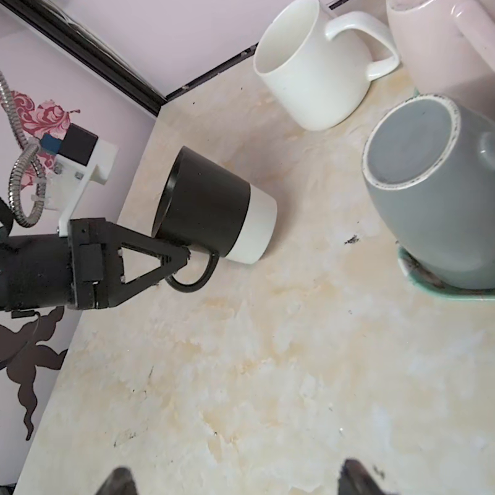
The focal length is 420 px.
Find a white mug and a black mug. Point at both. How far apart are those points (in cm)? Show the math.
White mug: pixel (314, 67), depth ≈ 37.0 cm
Black mug: pixel (215, 213), depth ≈ 36.4 cm
Offset in the image plane ≈ 15.0 cm
Depth offset = 37.0 − 36.4 = 0.6 cm
Straight-line distance = √(offset in the image plane² + depth offset²) = √(15.0² + 0.6²) = 15.0 cm
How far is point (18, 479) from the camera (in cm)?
66.7
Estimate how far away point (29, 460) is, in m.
0.67
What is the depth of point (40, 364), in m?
0.76
